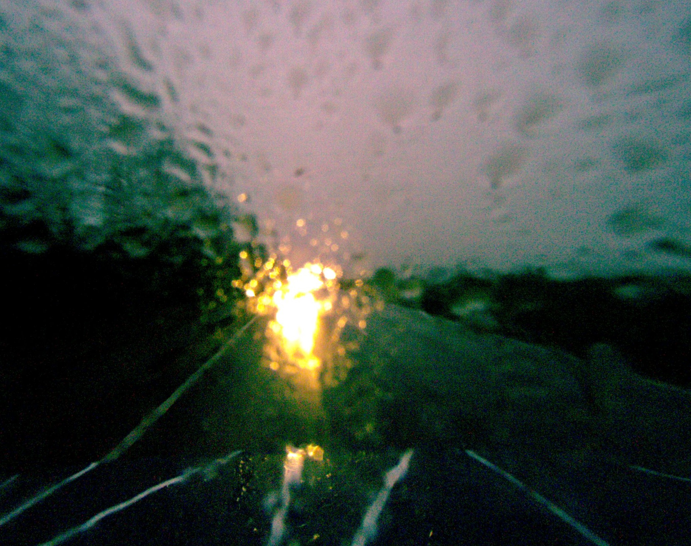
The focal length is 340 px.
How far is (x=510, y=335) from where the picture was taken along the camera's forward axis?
10.7m

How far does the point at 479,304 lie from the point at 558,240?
30.7 meters

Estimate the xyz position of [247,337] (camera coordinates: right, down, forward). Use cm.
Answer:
(-281, 182, 914)

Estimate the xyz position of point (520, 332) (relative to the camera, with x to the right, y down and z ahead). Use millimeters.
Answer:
(5015, 1768, 10727)

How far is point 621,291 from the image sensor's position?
155ft

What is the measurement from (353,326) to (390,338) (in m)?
2.11

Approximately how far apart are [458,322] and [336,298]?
13.1m

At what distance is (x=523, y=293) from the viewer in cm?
4444

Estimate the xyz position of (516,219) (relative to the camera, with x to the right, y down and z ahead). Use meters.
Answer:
(1.01, -0.32, 2.23)

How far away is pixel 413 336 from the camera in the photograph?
9.53 metres

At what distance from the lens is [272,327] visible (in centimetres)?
1101

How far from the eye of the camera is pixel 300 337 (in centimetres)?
922

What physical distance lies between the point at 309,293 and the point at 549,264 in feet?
91.1

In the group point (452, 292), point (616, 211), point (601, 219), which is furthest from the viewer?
point (452, 292)

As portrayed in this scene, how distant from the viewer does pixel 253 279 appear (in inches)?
2144

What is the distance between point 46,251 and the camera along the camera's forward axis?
1122 centimetres

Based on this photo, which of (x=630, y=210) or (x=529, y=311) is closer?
(x=630, y=210)

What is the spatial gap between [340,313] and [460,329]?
528 centimetres

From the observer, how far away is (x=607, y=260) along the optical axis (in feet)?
8.02

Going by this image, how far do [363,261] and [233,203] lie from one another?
39.6m

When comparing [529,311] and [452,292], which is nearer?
[529,311]

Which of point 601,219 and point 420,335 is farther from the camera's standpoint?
point 420,335

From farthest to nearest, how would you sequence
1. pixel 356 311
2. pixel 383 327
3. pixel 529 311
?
pixel 529 311
pixel 356 311
pixel 383 327
